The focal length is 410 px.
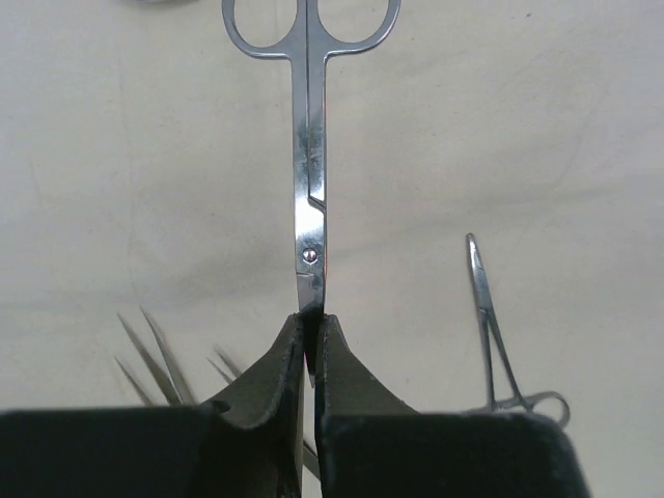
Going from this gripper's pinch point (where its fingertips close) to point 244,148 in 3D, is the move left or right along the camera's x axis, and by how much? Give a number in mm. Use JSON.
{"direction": "left", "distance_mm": 40}

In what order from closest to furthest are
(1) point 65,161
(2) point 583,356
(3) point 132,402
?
(1) point 65,161
(2) point 583,356
(3) point 132,402

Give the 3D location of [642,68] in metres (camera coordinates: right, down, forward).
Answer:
(0.141, -0.085, 0.186)

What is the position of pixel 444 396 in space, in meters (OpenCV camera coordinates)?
(0.065, 0.088, 0.246)

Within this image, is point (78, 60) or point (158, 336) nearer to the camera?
point (78, 60)

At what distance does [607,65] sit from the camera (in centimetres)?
18.6

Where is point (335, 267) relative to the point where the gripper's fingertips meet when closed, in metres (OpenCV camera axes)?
(0.006, -0.016, 0.074)

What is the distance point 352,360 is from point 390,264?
0.125 m

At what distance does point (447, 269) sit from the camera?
22.0 cm

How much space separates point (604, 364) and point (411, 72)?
0.653 feet

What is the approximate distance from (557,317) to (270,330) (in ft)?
0.538

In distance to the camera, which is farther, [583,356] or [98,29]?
[583,356]

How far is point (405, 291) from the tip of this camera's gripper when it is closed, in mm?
89

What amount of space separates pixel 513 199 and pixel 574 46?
0.243 feet

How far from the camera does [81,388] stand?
0.837 feet

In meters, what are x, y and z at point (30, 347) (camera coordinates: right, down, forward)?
(-0.190, 0.058, 0.247)

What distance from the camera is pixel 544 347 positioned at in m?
0.233

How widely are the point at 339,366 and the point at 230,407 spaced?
0.031 m

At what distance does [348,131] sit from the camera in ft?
0.654

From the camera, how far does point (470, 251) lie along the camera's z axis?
216 mm

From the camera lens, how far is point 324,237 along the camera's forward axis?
130 millimetres

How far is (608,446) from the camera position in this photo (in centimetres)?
25.3

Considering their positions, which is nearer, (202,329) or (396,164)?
(396,164)

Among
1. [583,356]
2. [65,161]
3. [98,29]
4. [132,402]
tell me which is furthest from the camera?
[132,402]

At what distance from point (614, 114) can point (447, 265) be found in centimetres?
10.7

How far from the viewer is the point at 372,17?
183mm

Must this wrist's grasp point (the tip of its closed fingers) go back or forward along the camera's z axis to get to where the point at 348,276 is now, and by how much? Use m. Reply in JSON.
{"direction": "forward", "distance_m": 0.075}
